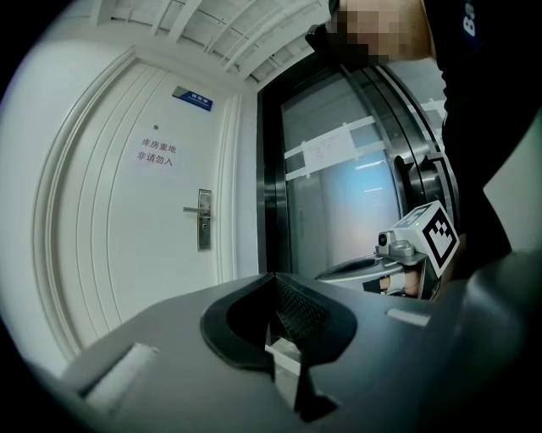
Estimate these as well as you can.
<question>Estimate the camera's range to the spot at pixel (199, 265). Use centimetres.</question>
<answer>I'd say 57.9 cm.</answer>
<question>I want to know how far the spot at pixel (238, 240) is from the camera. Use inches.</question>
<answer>About 29.3 in from the camera.</answer>
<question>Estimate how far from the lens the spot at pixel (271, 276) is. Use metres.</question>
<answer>About 0.100 m.</answer>
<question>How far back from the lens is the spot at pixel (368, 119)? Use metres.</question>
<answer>Looks like 0.546 m.</answer>
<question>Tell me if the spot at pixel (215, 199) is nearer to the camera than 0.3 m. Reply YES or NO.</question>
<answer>NO.</answer>
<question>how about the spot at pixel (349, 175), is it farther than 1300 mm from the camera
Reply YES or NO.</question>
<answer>NO.</answer>
